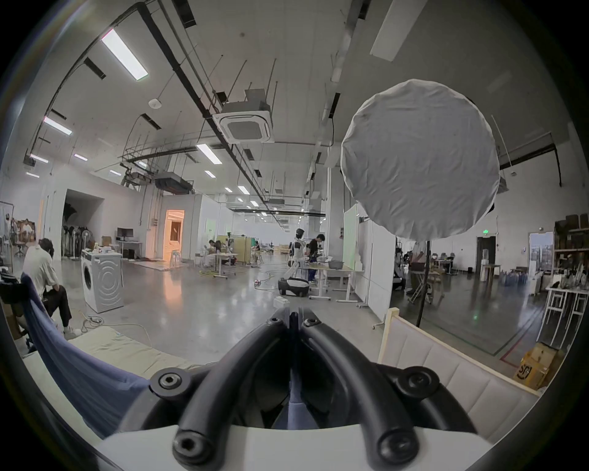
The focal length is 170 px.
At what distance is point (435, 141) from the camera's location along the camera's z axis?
1.675ft

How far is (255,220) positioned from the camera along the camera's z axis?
200.20 inches
